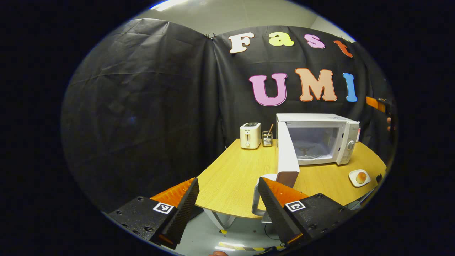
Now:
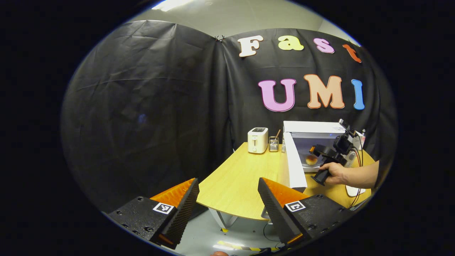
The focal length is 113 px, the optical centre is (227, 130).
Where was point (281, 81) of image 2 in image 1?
[272, 76]
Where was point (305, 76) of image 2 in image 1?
[296, 70]
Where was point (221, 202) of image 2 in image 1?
[217, 202]
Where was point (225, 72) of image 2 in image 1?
[215, 68]
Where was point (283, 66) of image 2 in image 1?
[274, 61]
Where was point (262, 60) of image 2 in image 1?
[253, 56]
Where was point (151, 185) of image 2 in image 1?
[141, 185]
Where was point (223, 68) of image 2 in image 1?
[213, 65]
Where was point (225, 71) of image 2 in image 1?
[216, 68]
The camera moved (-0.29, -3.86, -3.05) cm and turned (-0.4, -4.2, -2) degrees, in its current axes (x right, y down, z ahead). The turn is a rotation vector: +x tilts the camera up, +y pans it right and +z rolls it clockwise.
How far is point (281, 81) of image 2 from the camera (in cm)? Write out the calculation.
Match in image 1: (272, 76)
Lens distortion: too large to triangulate
Depth ≈ 75.6 cm
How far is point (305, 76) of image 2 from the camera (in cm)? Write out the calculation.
Match in image 1: (296, 70)
Lens distortion: too large to triangulate
Depth ≈ 63.7 cm
